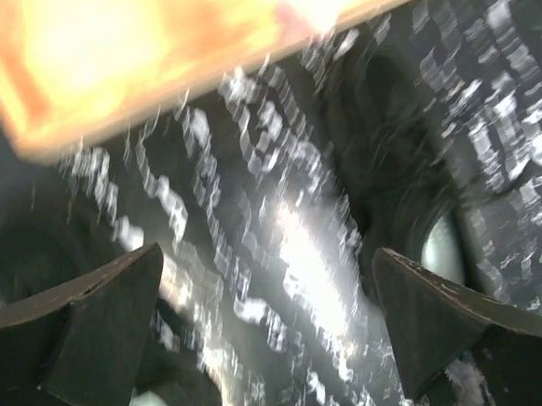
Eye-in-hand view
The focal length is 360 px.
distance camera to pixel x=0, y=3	319 mm
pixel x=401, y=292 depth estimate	118 mm
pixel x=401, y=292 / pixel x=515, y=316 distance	41 mm
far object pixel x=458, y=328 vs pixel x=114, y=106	pixel x=114, y=106
